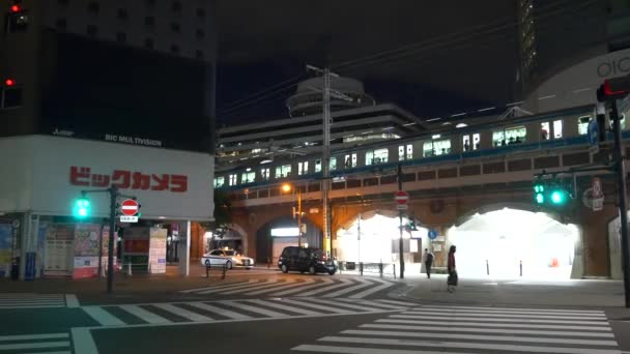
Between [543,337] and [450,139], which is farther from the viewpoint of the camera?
[450,139]

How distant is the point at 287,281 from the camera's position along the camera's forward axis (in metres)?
30.7

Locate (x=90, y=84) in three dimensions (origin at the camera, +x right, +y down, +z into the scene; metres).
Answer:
(-11.89, -4.91, 29.64)

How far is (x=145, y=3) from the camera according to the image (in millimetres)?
32594

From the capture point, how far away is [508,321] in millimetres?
14461

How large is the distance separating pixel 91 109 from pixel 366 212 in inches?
934

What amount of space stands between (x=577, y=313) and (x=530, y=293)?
6.24 meters

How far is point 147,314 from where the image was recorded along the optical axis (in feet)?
51.8

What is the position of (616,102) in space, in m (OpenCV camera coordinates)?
(8.90, -2.19, 16.55)

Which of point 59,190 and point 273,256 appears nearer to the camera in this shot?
point 59,190

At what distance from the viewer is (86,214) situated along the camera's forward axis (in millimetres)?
23125

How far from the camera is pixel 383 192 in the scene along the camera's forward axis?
1736 inches

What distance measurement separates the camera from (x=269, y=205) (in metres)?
55.8

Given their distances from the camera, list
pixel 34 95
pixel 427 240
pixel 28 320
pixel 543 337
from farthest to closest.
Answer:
pixel 427 240
pixel 34 95
pixel 28 320
pixel 543 337

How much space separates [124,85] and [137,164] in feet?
14.4

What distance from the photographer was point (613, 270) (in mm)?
31000

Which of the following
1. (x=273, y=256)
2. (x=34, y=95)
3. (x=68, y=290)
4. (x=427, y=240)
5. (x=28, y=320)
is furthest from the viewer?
(x=273, y=256)

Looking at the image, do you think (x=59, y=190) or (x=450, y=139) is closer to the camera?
(x=59, y=190)

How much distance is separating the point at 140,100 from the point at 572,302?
23828 millimetres

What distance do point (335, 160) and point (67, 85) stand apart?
27380 millimetres

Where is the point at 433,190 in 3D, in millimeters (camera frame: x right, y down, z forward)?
(8583, 1012, 40469)

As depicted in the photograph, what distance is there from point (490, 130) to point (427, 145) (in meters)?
5.37

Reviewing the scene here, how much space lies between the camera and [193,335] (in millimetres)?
11984
